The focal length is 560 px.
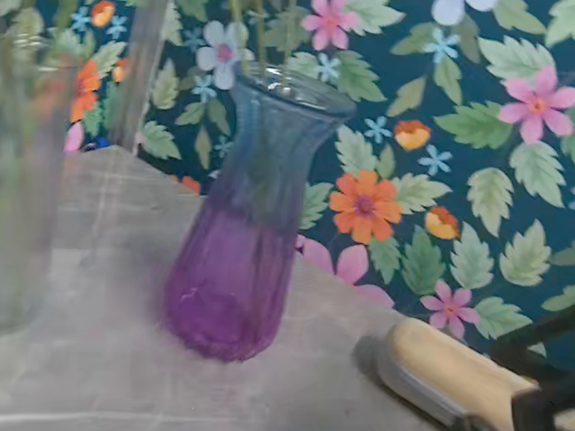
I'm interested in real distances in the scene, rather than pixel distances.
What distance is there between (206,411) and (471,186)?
395 mm

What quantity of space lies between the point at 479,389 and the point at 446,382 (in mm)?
26

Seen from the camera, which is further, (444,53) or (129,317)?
(444,53)

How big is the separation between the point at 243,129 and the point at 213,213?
7.2cm

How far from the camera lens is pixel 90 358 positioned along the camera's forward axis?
1.413 feet

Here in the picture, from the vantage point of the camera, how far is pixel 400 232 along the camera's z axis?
0.718 meters

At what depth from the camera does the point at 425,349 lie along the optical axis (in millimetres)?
527

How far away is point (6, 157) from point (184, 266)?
177mm

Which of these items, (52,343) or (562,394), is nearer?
(562,394)

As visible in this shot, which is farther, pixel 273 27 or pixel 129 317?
pixel 273 27

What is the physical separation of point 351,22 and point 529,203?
0.273 meters

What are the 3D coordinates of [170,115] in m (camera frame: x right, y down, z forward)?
(-0.179, -0.141, 0.807)

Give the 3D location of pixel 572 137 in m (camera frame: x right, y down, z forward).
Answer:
(0.288, -0.080, 0.619)

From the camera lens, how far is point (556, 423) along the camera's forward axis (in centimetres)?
25.7

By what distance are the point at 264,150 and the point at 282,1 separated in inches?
13.59

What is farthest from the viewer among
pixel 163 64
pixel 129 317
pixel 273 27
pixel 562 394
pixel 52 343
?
pixel 163 64

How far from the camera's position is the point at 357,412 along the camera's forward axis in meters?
0.502

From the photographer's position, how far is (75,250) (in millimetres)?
536

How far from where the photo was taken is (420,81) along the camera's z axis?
2.170 feet

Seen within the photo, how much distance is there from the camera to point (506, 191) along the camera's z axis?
2.159ft

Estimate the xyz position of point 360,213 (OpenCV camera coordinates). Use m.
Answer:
(0.086, -0.006, 0.732)

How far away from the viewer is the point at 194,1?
747 millimetres

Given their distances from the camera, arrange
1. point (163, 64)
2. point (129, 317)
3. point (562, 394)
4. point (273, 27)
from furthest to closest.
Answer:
point (163, 64) → point (273, 27) → point (129, 317) → point (562, 394)
